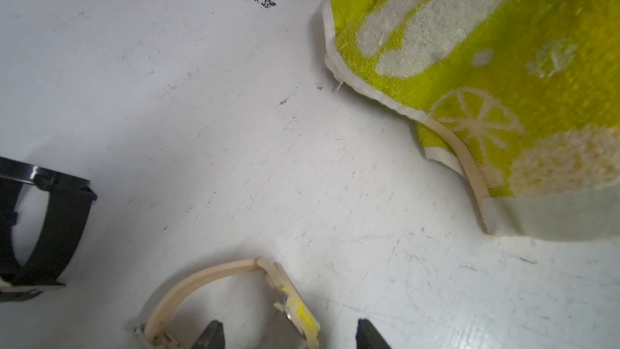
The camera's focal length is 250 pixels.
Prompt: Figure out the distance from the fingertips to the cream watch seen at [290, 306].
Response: 0.6 in

